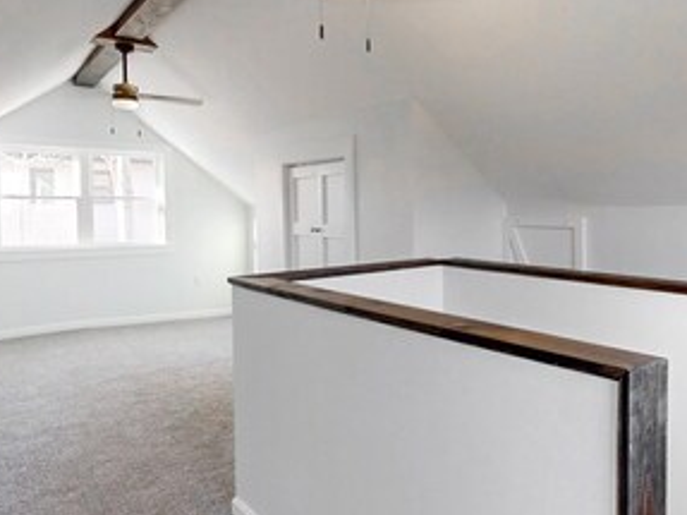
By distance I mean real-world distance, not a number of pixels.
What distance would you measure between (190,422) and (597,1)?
10.6 feet

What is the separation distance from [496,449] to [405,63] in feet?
7.86

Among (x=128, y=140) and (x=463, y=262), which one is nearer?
(x=463, y=262)

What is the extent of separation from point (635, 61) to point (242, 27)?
2402mm

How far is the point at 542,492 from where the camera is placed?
1.11 meters

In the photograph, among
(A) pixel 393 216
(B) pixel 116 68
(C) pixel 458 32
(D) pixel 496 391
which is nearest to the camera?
(D) pixel 496 391

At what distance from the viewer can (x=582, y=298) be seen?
2.21 metres

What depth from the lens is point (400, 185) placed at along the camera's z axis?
374 centimetres

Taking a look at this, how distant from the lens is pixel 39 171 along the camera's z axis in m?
6.75

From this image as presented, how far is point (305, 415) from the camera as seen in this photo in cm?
207

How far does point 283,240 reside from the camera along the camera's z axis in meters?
5.30

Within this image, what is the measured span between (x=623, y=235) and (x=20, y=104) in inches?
206

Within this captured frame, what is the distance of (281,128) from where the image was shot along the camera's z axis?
4936 millimetres

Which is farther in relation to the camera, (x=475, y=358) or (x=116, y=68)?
(x=116, y=68)

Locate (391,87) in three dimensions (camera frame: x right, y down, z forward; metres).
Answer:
(0.31, -1.00, 3.50)

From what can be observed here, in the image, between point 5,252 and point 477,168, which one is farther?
point 5,252

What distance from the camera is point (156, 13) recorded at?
11.8 feet

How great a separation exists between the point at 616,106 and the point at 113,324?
5.89 m

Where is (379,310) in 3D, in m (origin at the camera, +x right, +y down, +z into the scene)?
(0.11, 0.14, 1.64)

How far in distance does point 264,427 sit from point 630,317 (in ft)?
4.65

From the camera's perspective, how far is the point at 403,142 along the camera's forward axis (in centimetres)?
367

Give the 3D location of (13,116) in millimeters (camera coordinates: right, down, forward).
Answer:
(-2913, -1351, 6490)

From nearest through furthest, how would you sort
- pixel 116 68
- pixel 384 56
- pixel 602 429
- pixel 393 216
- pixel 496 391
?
pixel 602 429 → pixel 496 391 → pixel 384 56 → pixel 393 216 → pixel 116 68
